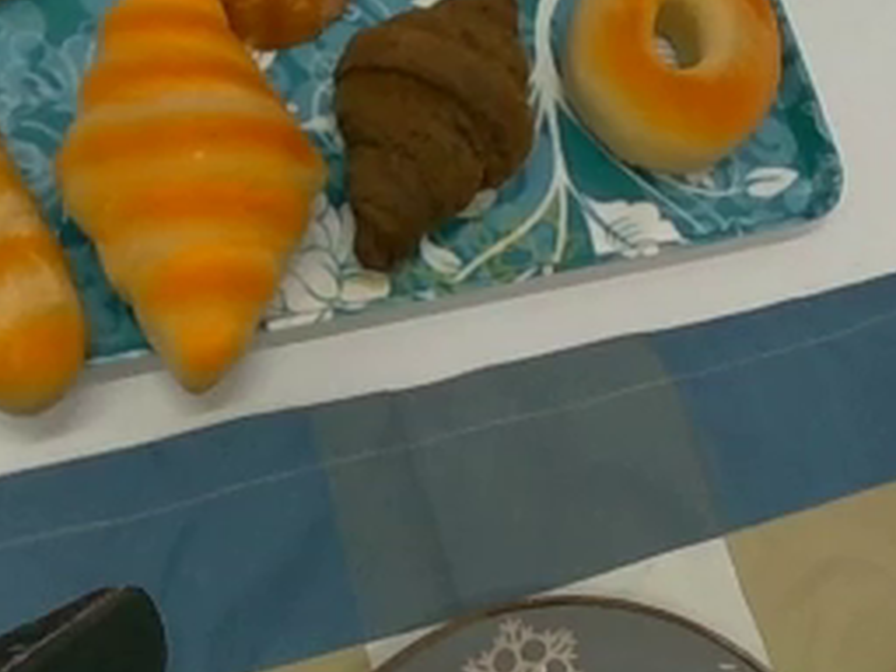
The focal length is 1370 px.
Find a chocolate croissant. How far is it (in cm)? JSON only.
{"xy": [439, 117], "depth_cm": 46.0}
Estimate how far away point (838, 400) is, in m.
0.533
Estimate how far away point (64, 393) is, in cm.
44.1
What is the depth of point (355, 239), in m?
0.471
